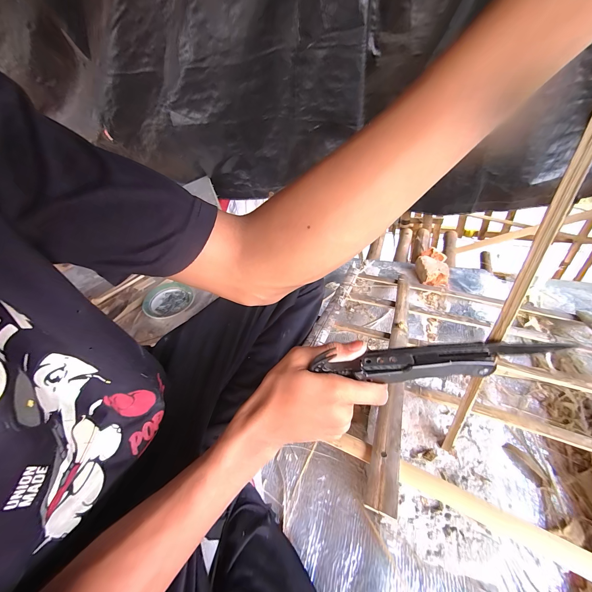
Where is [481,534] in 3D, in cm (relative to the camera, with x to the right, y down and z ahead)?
(18.6, 24.0, 25.5)

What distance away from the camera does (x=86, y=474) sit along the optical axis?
260 millimetres

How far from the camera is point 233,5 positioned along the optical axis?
690mm

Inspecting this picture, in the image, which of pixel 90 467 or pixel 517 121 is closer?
pixel 90 467

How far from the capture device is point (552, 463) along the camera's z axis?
0.37 meters

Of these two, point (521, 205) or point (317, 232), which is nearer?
point (317, 232)

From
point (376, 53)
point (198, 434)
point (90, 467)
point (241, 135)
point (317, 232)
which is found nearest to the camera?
point (317, 232)

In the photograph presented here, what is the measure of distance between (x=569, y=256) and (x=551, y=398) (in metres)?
1.04

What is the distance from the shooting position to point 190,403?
1.204 ft

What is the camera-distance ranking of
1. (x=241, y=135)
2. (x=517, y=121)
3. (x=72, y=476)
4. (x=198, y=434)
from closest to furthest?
(x=72, y=476), (x=198, y=434), (x=517, y=121), (x=241, y=135)

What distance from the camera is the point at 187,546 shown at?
212mm

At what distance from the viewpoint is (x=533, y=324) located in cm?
52.8

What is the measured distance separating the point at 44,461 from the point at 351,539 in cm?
35.4

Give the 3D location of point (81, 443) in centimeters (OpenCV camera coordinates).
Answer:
(-20.3, 14.0, 23.7)

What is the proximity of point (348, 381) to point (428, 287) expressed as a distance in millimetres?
481

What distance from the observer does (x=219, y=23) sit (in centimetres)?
72.0

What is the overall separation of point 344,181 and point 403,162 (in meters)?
0.03

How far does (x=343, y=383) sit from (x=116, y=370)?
0.22 meters

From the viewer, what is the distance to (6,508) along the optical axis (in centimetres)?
16.6

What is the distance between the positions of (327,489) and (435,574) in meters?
0.14

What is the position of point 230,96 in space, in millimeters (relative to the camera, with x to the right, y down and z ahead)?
(-234, -714, 900)

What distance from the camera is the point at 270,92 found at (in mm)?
893

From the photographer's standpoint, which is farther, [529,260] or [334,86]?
[334,86]
